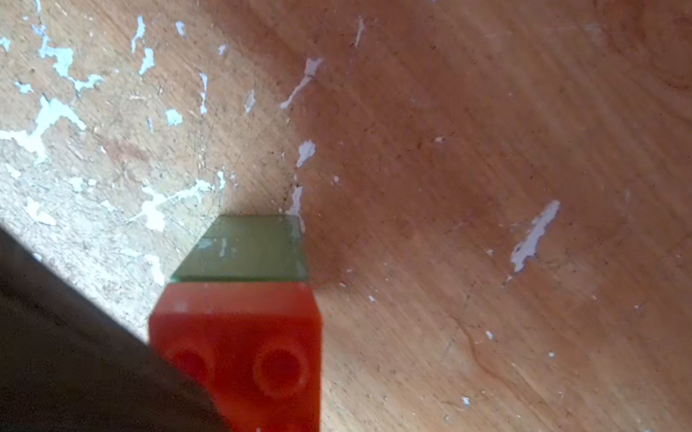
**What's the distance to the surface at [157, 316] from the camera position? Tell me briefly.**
Depth: 7.6 centimetres.

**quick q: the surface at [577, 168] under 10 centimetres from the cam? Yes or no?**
No

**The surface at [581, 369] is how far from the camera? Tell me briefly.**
Depth: 20.1 centimetres.

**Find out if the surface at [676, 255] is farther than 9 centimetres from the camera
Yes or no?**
Yes

